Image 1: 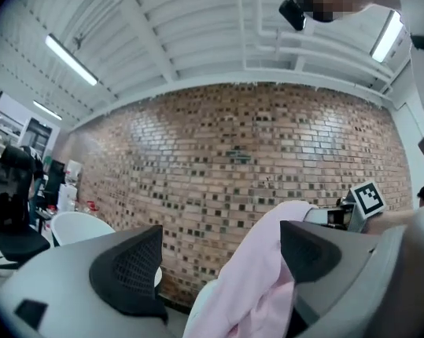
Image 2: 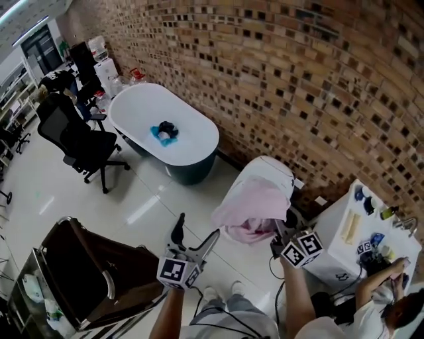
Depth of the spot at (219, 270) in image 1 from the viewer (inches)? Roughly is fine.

30 in

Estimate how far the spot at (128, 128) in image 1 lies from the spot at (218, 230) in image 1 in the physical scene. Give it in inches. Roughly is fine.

70 in

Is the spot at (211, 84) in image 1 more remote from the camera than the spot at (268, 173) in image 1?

yes

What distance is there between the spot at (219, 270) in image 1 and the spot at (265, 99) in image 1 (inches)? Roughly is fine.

63 in

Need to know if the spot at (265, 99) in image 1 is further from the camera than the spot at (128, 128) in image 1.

no

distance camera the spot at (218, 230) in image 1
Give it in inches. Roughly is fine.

33 in

